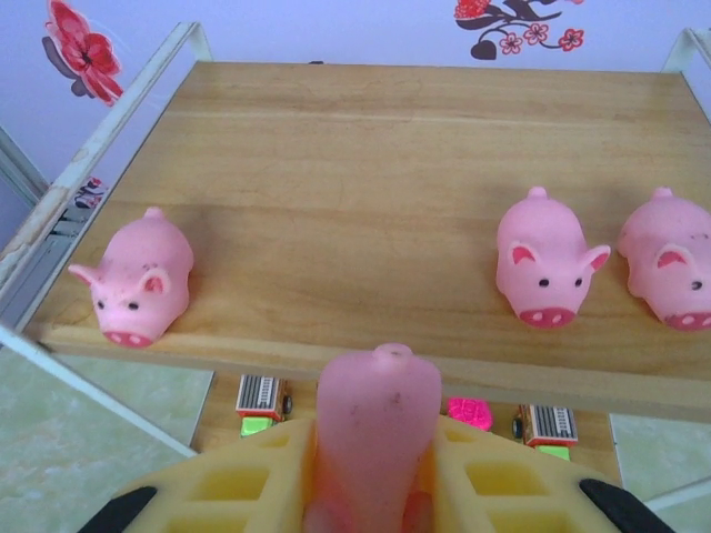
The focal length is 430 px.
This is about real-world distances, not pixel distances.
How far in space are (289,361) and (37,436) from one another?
483 mm

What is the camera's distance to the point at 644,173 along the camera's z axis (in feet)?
0.647

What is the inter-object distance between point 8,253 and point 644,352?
0.225m

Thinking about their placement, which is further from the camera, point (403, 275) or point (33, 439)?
point (33, 439)

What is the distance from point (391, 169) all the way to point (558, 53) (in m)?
0.312

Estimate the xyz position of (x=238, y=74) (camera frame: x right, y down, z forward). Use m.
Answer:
(-0.073, -0.118, 0.263)

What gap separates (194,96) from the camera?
0.252m

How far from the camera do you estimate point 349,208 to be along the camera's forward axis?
0.193 metres

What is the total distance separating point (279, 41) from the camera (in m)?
0.441

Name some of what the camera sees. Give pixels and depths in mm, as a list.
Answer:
- clamped pig (376, 428): 77 mm

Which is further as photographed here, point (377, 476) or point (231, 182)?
point (231, 182)

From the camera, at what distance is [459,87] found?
9.61 inches

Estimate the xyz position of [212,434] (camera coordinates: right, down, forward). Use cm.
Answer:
(-10.4, 12.0, 30.7)

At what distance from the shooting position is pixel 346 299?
165 mm

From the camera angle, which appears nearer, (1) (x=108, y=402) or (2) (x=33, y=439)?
(1) (x=108, y=402)

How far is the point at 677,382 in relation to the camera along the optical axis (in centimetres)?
14.0

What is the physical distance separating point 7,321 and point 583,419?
330 mm

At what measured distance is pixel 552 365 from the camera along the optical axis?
146 mm
